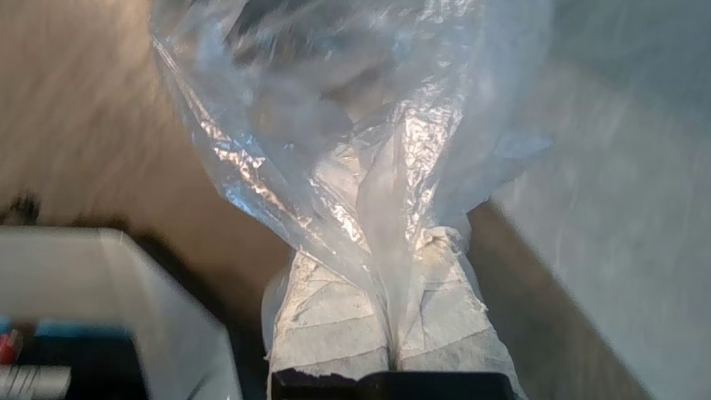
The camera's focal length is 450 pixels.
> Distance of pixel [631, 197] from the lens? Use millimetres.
742 mm
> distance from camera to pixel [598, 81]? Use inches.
28.9 in
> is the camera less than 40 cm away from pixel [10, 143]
no
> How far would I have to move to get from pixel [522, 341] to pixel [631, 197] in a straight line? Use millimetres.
293 mm
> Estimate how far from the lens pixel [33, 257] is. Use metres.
0.435 m
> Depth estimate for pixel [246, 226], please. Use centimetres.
69.7 cm
